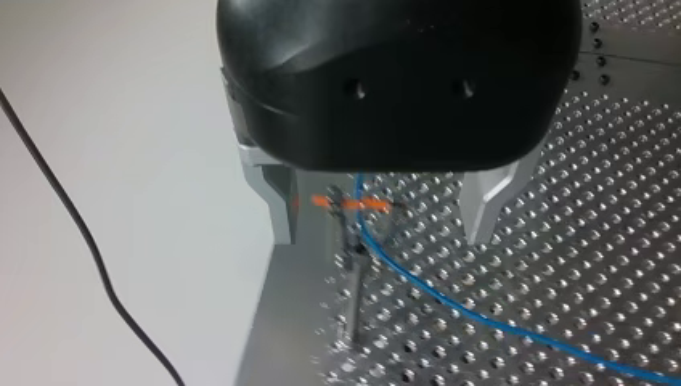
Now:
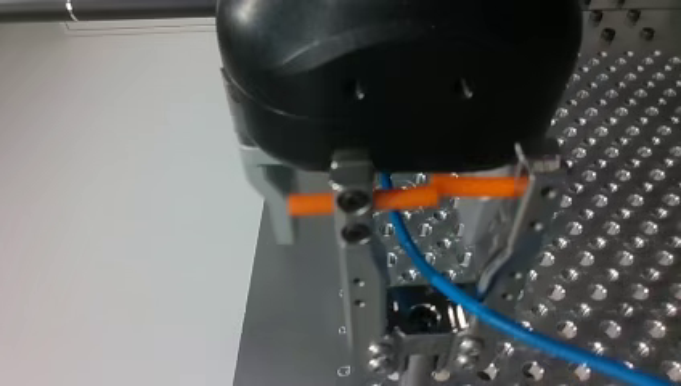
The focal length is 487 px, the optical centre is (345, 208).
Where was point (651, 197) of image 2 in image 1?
[553, 206]
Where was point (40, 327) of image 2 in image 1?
[149, 223]
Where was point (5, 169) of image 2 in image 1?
[119, 110]
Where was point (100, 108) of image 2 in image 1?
[186, 72]
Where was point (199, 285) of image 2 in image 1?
[249, 214]
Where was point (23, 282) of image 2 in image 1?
[136, 193]
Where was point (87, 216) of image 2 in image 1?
[177, 155]
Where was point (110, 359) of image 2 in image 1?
[191, 249]
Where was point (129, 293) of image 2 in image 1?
[204, 211]
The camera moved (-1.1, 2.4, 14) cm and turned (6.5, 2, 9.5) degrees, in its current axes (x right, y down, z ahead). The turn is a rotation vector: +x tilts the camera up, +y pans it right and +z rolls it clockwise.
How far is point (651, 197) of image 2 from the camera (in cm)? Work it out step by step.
Same point in image 1: (553, 206)
Lens distortion: small
Without the rotation = (553, 206) rotated by (-6.5, -2, -9.5) degrees = (535, 228)
Disparity in x = 535 - 651 = -116 px
Pixels from centre = 535 - 345 = 190 px
Depth = (focal length * move right - pixels from centre * move ahead) / disparity = (487 * (-1.1) - 190 * 14) / (-116) = (-535.7 - 2660) / (-116) = -3195.7 / (-116) = 27.5 cm
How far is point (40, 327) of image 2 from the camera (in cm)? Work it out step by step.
Same point in image 1: (149, 223)
Lens distortion: small
Without the rotation = (149, 223) rotated by (-6.5, -2, -9.5) degrees = (136, 314)
Disparity in x = 136 - 40 = 96 px
Pixels from centre = 136 - 345 = -209 px
Depth = (focal length * move right - pixels from centre * move ahead) / disparity = (487 * (-1.1) - (-209) * 14) / 96 = (-535.7 - (-2926)) / 96 = 2390.3 / 96 = 24.9 cm
